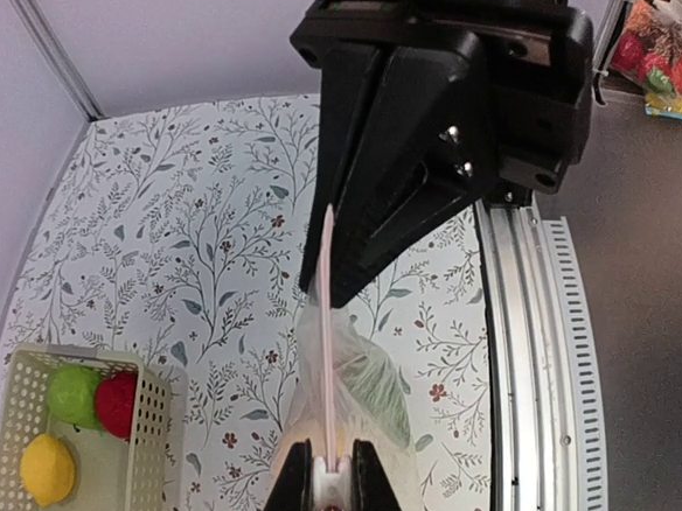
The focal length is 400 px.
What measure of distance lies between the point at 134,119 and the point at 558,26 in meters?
0.762

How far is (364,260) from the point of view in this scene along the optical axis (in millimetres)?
124

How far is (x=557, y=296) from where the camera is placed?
43.1 cm

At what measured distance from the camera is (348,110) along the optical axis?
109mm

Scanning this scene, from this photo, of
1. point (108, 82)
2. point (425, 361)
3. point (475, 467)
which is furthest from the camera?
point (108, 82)

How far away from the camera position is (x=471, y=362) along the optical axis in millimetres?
406

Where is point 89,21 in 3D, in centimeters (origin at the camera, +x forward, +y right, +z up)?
(53.8, -45.5, 42.8)

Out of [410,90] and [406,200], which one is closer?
[410,90]

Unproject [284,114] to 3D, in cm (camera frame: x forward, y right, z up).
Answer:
(61.8, -9.1, 22.9)

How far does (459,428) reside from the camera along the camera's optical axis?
1.225 feet

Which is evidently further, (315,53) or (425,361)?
(425,361)

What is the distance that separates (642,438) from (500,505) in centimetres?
19.2

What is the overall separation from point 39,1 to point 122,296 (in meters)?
0.580

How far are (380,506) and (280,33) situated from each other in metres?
0.691

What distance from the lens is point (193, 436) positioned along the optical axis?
1.273 feet

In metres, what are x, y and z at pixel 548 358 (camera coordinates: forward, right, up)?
(0.397, 0.233, -0.116)

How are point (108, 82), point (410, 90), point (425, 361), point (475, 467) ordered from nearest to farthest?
1. point (410, 90)
2. point (475, 467)
3. point (425, 361)
4. point (108, 82)

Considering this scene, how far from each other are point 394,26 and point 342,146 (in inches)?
1.58

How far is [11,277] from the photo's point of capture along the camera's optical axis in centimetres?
51.4

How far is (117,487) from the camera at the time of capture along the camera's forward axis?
0.356 metres

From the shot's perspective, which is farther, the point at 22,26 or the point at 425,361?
the point at 22,26

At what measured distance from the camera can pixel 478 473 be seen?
348 mm

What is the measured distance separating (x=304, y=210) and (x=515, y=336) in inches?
12.05
